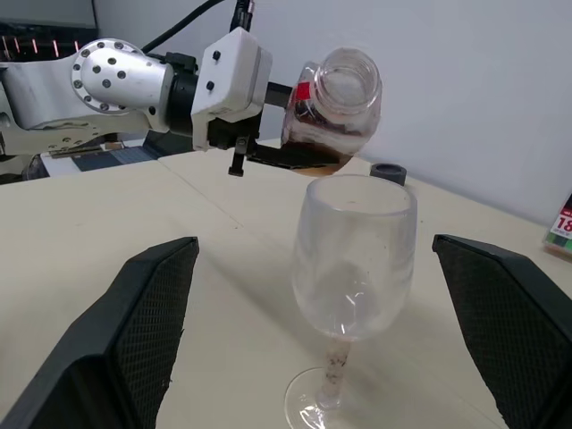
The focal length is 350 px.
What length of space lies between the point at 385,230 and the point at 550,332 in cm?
11.5

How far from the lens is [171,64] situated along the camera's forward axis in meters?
0.254

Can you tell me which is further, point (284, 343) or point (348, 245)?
point (284, 343)

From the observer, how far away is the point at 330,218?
0.180m

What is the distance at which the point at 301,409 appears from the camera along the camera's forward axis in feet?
0.826

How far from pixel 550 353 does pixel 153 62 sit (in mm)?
267

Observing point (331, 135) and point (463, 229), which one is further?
point (463, 229)

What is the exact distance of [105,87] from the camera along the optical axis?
0.240 meters

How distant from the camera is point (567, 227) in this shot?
44.0 centimetres

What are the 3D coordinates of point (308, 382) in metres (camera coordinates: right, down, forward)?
(0.021, 0.131, 0.272)

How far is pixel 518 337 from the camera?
6.8 cm

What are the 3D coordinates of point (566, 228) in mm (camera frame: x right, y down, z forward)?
(362, 16, 440)

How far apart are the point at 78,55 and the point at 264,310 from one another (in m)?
0.260

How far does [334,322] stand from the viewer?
0.198 m

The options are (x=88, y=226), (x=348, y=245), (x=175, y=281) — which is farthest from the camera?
(x=88, y=226)

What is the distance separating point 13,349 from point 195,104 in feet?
0.839

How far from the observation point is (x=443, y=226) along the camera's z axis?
0.514 metres

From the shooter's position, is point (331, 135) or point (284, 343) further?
point (284, 343)

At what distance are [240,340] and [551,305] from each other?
0.275 metres

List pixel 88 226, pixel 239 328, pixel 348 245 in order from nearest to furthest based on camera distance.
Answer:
1. pixel 348 245
2. pixel 239 328
3. pixel 88 226

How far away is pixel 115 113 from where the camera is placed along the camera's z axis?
0.245 meters

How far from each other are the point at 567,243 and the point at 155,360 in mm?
534

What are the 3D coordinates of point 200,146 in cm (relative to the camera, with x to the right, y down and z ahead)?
(-6.0, -5.1, 25.9)
